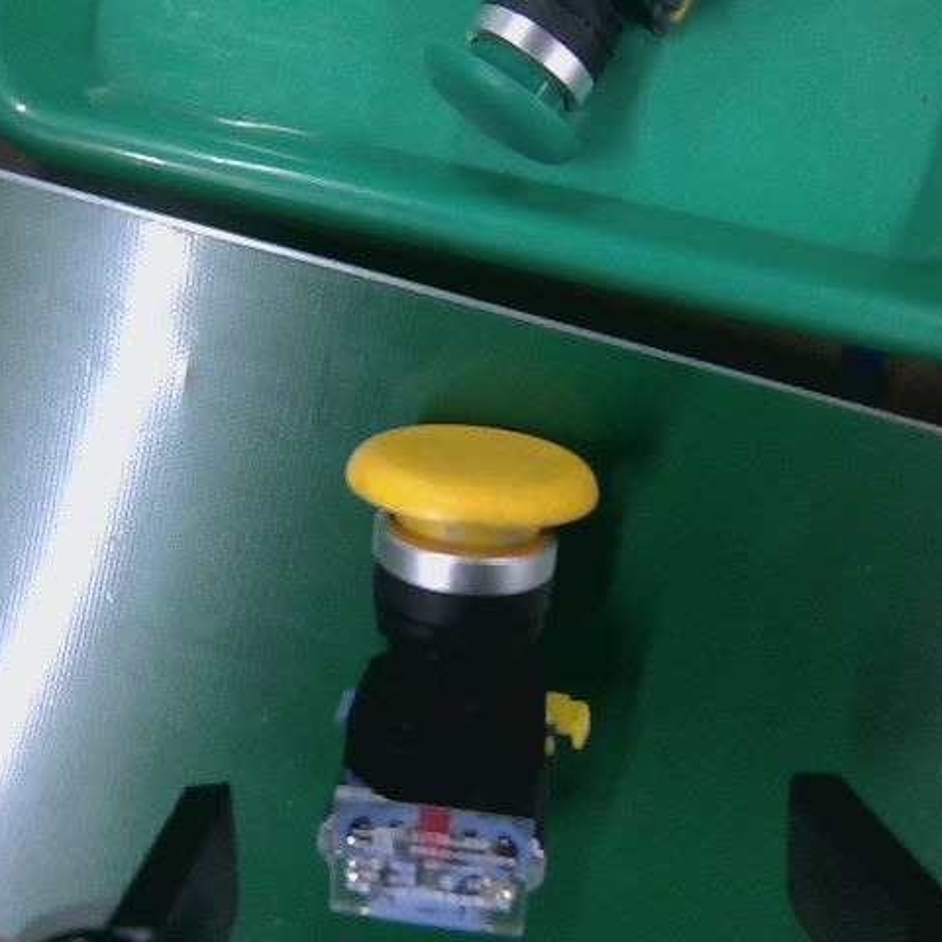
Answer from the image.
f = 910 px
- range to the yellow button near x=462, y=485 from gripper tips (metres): 0.063
